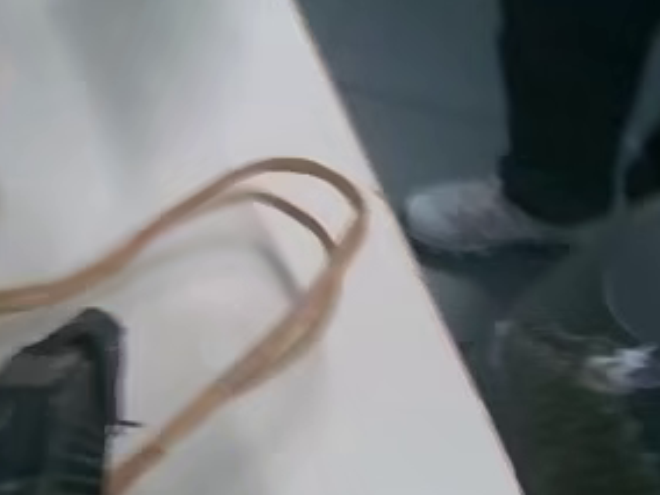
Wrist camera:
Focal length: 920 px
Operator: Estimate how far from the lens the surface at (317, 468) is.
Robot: Roughly 22 cm.
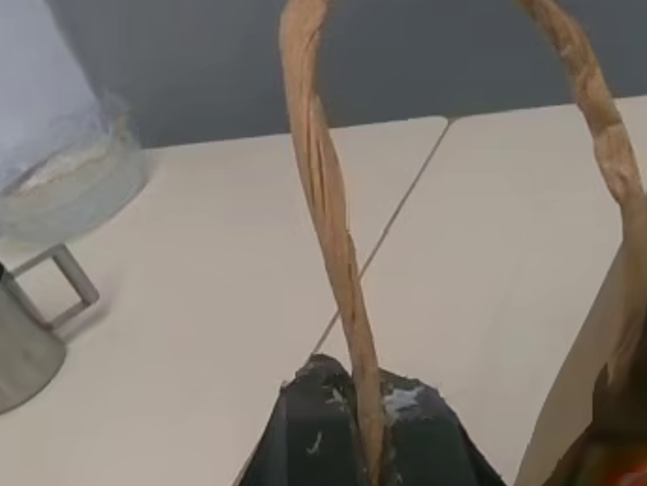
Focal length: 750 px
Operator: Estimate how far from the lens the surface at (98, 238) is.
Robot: Roughly 60 cm.
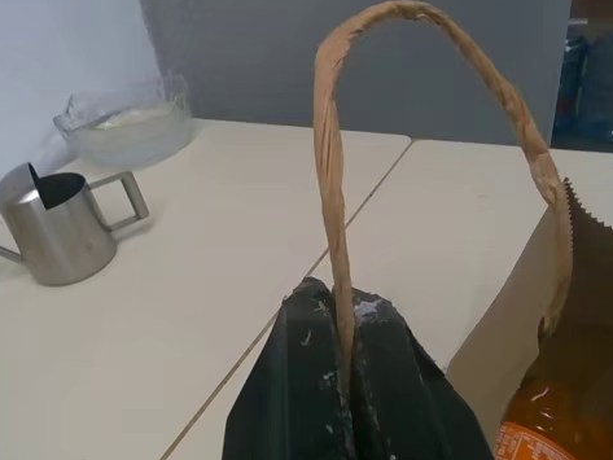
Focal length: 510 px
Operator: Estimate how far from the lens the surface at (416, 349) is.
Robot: Roughly 7 cm.
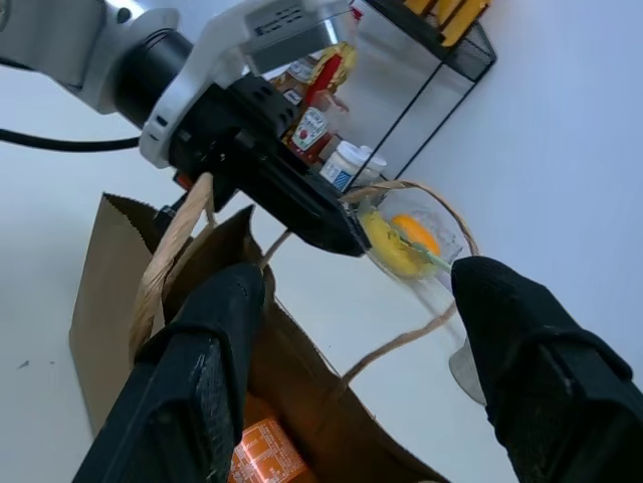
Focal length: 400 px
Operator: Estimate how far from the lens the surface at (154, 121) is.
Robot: Roughly 17 cm.
